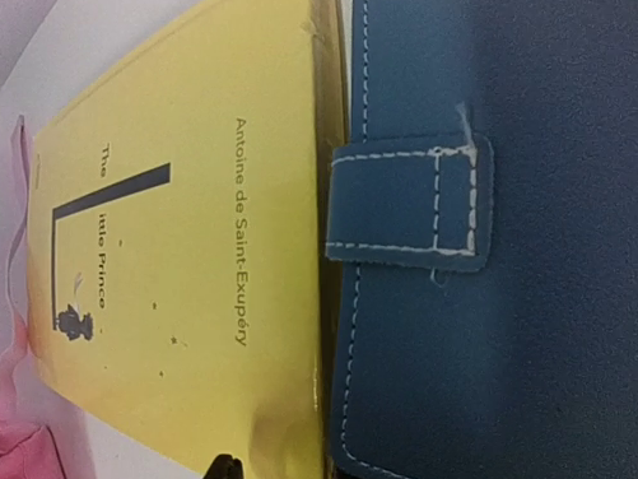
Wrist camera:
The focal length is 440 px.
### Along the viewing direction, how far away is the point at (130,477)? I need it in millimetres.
163 millimetres

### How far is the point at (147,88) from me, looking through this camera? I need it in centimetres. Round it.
14 centimetres

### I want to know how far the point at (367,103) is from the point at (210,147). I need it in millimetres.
51 millimetres

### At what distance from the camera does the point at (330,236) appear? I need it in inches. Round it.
3 inches

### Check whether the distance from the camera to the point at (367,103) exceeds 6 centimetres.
yep

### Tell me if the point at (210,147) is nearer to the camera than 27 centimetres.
yep

